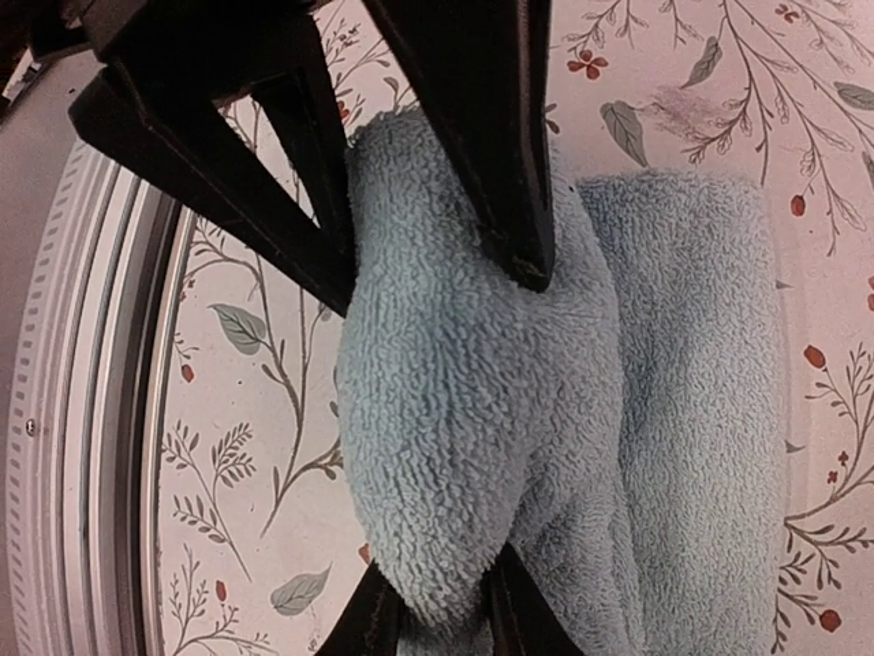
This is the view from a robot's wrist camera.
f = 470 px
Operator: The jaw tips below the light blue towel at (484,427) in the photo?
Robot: yes
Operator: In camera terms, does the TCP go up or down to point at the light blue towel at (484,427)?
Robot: up
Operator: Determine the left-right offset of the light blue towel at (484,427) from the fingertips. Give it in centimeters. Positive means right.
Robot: 0.6
